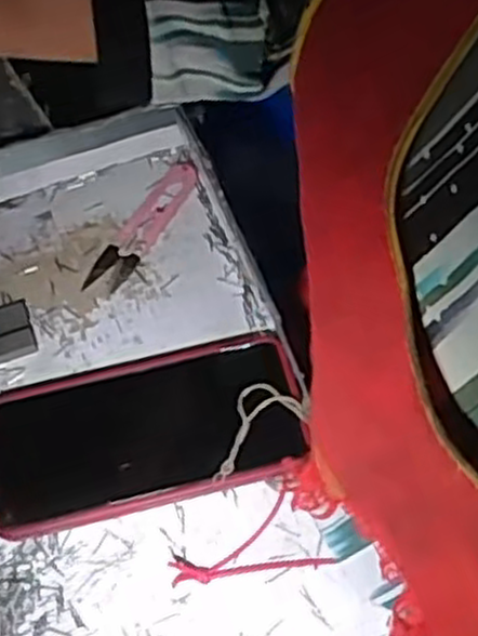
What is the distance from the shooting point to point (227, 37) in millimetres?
356

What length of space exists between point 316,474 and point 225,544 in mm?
106

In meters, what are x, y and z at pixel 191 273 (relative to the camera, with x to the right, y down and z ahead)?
(-0.027, -0.026, 0.490)

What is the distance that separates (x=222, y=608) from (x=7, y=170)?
0.292m

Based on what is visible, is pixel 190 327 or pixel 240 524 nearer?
pixel 240 524

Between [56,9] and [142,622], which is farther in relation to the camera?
[142,622]

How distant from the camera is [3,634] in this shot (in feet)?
1.284

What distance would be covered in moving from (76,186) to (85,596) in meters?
0.250

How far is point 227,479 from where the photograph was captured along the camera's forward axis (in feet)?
1.342

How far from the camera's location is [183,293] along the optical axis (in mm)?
482

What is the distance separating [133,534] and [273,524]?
0.069 m

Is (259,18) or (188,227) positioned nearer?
(259,18)

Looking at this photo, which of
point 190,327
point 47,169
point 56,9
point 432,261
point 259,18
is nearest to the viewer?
point 432,261

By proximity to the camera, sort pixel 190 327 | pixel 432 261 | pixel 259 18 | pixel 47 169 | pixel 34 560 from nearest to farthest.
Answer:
1. pixel 432 261
2. pixel 259 18
3. pixel 34 560
4. pixel 190 327
5. pixel 47 169

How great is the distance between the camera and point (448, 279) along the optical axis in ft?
0.746

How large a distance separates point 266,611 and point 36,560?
0.376 feet

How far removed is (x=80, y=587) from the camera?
0.400 meters

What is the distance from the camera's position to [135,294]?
1.581 feet

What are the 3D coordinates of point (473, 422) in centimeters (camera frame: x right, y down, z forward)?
(6.6, 3.0, 22.9)

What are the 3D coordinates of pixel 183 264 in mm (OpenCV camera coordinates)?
(-33, -32, 493)

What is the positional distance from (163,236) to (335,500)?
9.24 inches

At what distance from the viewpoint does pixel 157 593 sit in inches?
15.49

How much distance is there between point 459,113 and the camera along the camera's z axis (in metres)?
0.220
